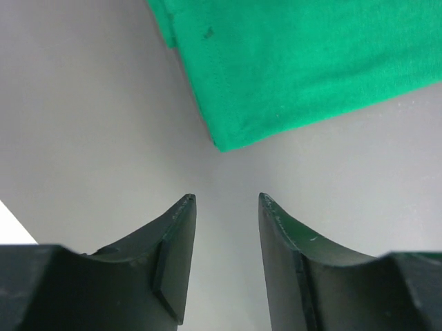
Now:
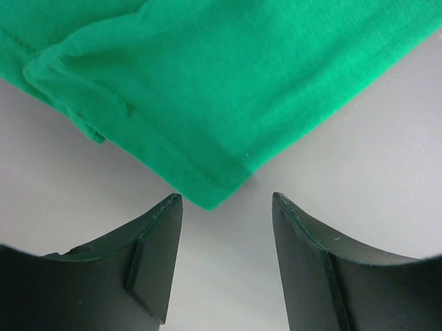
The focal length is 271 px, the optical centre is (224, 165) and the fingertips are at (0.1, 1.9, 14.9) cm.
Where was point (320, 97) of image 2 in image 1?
[351, 92]
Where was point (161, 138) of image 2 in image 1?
[219, 69]
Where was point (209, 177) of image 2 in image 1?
[240, 122]
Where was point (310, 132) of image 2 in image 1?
[331, 118]
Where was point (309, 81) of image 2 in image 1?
[350, 76]
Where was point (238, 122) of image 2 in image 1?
[282, 85]
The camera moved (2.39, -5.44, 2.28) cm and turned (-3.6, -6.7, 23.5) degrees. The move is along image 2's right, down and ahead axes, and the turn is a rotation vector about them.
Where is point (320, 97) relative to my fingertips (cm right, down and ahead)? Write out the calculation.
Match in image 1: (351, 92)
Lens distortion: small
Corrected for the turn = (351, 92) rotated by (3.6, 6.7, -23.5) degrees = (347, 13)
Disparity in y = 13 - 97 = -84 px
Pixels from centre = 13 - 165 = -152 px
Depth = (focal length * move down - pixels from centre * move ahead) / disparity = (271 * (-5.44) - (-152) * 2.28) / (-84) = (-1474.24 - (-346.56)) / (-84) = -1127.68 / (-84) = 13.4 cm
Right of the camera = (x - centre x) * depth / focal length = (320 - 224) * 13.4 / 271 = 4.7 cm
Down from the camera = (y - centre y) * depth / focal length = (97 - 165) * 13.4 / 271 = -3.4 cm
Offset = (right, down, depth) - fingertips = (4.7, -3.4, 13.4) - (0.1, 1.9, 14.9) = (4.6, -5.3, -1.5) cm
Between the fingers? no
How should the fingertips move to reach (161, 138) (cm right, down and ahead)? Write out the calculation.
Match in image 1: (219, 69)
Lens distortion: small
Corrected for the turn = (219, 69) rotated by (3.6, 6.7, -23.5) degrees = (208, 54)
Disparity in y = 54 - 138 = -84 px
Pixels from centre = 54 - 165 = -111 px
Depth = (focal length * move down - pixels from centre * move ahead) / disparity = (271 * (-5.44) - (-111) * 2.28) / (-84) = (-1474.24 - (-253.08)) / (-84) = -1221.16 / (-84) = 14.5 cm
Right of the camera = (x - centre x) * depth / focal length = (161 - 224) * 14.5 / 271 = -3.4 cm
Down from the camera = (y - centre y) * depth / focal length = (138 - 165) * 14.5 / 271 = -1.4 cm
Offset = (right, down, depth) - fingertips = (-3.4, -1.4, 14.5) - (0.1, 1.9, 14.9) = (-3.5, -3.3, -0.4) cm
Between the fingers? no
